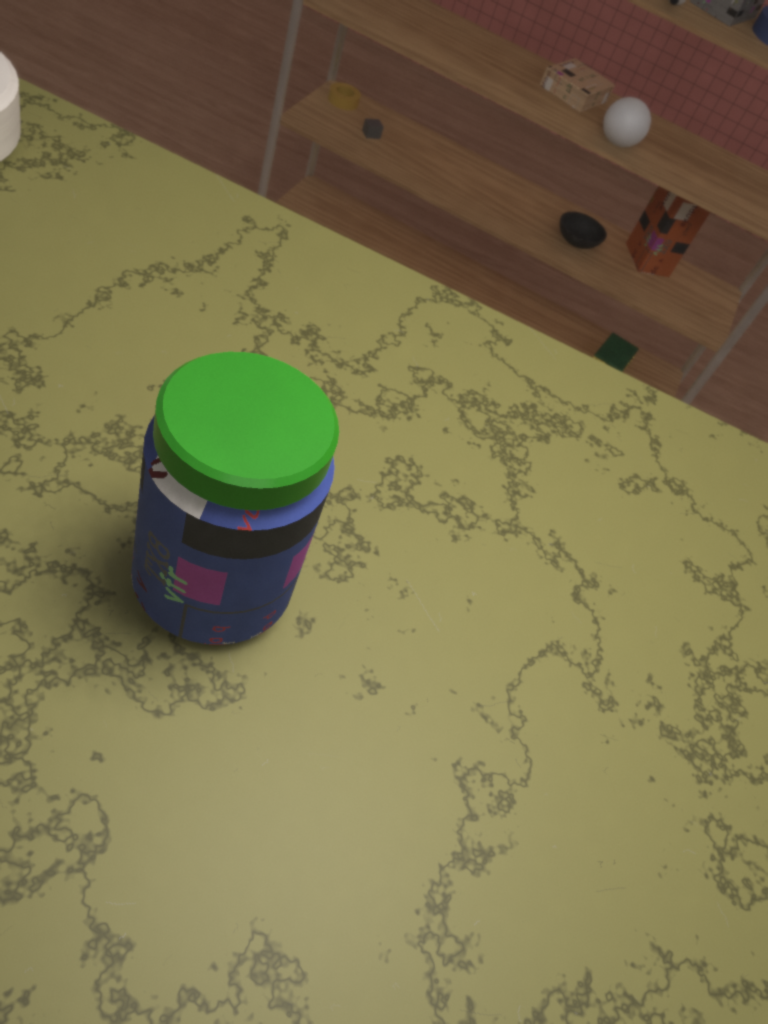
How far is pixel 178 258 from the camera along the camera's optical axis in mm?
472

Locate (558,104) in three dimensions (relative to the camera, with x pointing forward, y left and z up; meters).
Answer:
(1.355, -0.263, 0.615)

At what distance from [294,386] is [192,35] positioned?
8.054 ft

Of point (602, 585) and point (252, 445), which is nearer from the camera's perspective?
point (252, 445)

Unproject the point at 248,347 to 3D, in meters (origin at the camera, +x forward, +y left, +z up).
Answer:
(0.445, 0.067, 0.082)

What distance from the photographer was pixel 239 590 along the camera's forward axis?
30.7cm

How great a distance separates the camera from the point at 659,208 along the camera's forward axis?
144.8cm

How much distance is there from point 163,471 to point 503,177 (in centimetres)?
143.5

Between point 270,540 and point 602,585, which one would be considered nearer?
point 270,540

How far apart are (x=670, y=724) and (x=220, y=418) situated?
229 millimetres

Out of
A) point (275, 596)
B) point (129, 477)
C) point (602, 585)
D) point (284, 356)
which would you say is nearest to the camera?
point (275, 596)

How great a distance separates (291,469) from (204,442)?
0.027 meters

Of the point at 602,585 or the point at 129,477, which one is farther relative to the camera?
the point at 602,585

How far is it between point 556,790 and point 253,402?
187 mm

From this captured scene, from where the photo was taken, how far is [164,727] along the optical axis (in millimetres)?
317

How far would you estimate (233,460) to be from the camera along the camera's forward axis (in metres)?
0.269

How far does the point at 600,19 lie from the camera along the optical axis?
2.348 m

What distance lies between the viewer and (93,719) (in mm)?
312

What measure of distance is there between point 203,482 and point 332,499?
136mm

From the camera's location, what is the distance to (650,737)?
369 millimetres

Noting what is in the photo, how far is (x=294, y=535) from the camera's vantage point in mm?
295

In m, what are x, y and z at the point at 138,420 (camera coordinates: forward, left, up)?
(0.398, 0.109, 0.041)

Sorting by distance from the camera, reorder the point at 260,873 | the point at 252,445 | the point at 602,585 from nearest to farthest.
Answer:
the point at 252,445 < the point at 260,873 < the point at 602,585
